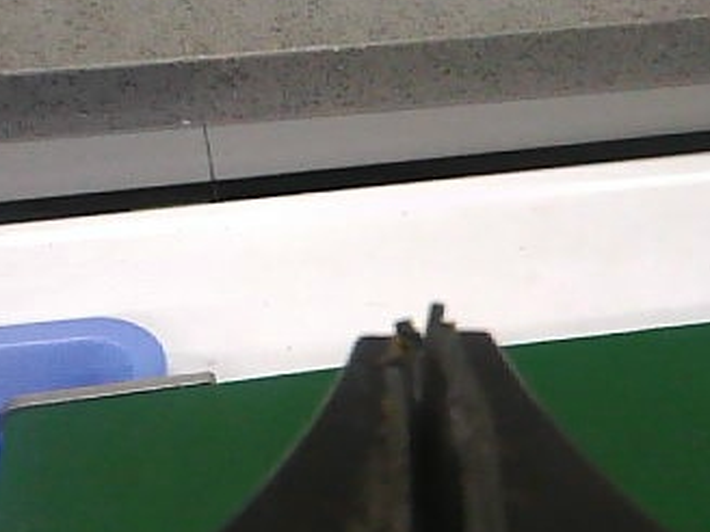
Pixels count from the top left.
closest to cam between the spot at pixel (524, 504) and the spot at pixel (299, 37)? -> The spot at pixel (524, 504)
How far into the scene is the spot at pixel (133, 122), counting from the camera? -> 55.2 cm
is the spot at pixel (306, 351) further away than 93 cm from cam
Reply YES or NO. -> NO
